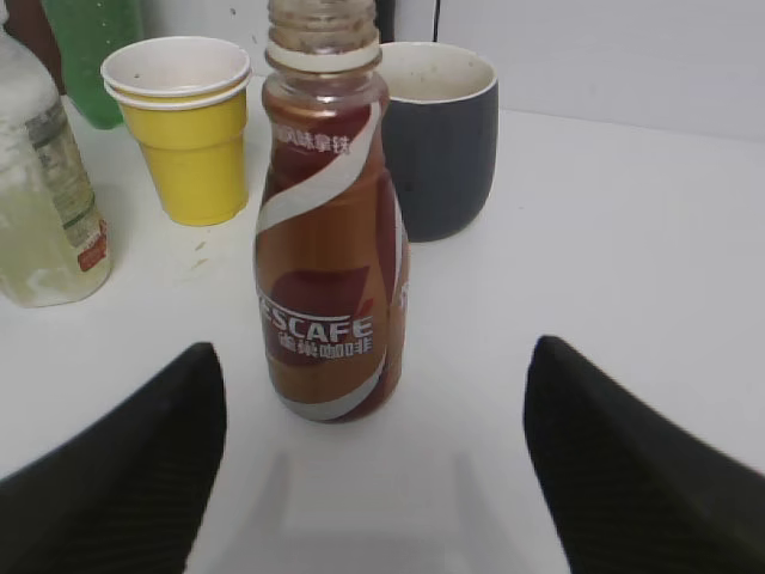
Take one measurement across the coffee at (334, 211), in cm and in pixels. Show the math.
Actual size ~ 4.4 cm
Edges: (259, 211), (399, 211)
Apparent size = 399 - 259 = 140 px
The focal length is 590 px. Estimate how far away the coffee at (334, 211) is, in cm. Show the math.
Distance from the camera = focal length * actual size / apparent size = 590 * 4.4 / 140 = 18.5 cm
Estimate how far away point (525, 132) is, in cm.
42.3
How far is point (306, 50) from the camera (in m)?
0.147
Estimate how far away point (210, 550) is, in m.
0.199
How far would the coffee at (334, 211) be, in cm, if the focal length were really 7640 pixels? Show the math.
Distance from the camera = focal length * actual size / apparent size = 7640 * 4.4 / 140 = 240.1 cm
